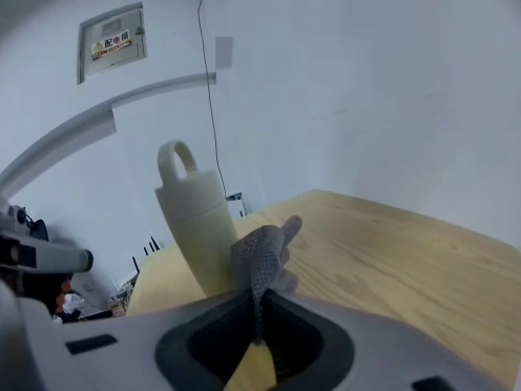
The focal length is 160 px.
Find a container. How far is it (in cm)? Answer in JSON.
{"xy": [194, 223], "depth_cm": 12.1}
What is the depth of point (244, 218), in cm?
48.5
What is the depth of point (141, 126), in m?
0.739
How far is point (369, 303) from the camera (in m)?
0.149
